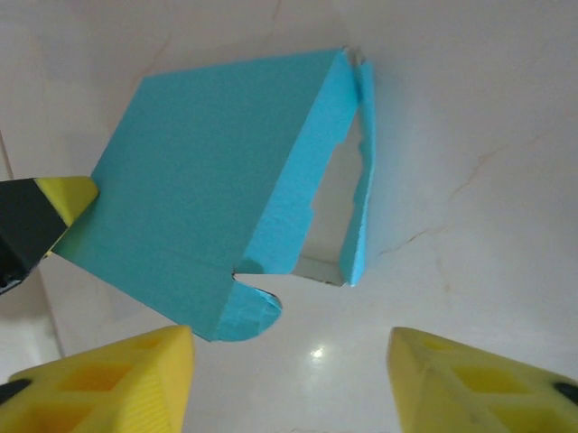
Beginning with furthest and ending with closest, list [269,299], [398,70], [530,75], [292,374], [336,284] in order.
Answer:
[292,374], [336,284], [398,70], [530,75], [269,299]

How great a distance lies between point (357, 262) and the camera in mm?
221

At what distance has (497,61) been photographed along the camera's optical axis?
0.17 metres

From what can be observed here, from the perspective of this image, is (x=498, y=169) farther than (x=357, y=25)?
No

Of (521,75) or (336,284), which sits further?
(336,284)

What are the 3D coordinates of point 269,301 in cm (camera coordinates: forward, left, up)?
(14.3, 0.7, -3.4)

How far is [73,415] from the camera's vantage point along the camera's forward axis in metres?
0.06

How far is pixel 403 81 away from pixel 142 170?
169 millimetres

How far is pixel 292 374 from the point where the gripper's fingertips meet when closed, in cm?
22.3

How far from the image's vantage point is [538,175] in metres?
0.17

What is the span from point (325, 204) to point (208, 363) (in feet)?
0.74

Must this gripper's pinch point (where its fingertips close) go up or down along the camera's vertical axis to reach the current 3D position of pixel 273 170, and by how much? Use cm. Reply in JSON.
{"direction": "up", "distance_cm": 5.5}

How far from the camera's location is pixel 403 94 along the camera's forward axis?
0.654 feet

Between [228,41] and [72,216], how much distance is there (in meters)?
0.17

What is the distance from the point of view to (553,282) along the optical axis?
6.87 inches

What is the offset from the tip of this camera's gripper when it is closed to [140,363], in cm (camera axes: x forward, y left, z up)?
(-2.3, 3.1, 0.4)

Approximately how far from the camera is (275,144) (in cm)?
17.3

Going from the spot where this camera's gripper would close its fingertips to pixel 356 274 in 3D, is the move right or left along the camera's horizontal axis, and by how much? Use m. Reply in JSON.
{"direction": "right", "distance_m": 0.041}

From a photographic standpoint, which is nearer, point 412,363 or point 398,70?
point 412,363

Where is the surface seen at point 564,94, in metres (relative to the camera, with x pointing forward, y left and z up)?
(0.159, -0.125, 0.055)

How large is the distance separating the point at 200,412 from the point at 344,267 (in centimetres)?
27.8

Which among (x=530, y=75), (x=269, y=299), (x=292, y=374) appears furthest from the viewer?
(x=292, y=374)

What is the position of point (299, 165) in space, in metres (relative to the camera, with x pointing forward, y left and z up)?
(0.168, -0.006, 0.024)

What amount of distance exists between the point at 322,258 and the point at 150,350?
18.5cm

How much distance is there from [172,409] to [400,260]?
0.17 m

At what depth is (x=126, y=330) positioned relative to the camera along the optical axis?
17.92 inches

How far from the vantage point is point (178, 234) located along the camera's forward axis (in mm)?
180
